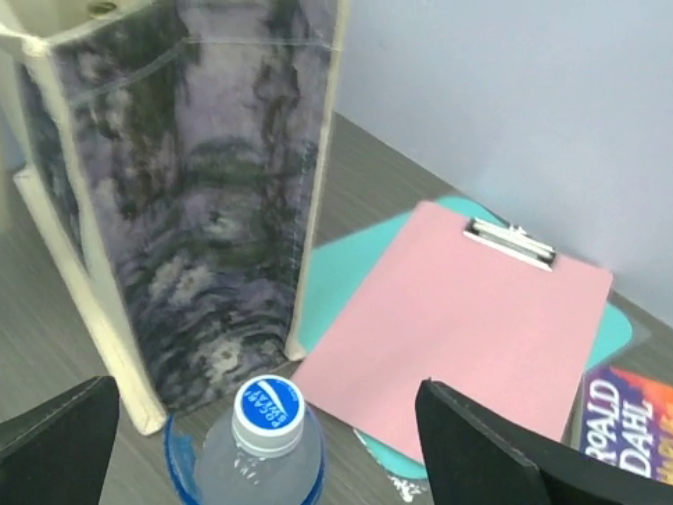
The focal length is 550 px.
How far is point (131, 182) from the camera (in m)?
0.267
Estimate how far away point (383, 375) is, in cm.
47.8
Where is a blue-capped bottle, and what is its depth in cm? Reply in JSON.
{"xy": [261, 462], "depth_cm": 23.4}
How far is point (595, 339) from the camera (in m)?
0.508
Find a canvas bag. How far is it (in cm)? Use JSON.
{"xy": [168, 118], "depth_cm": 26.5}
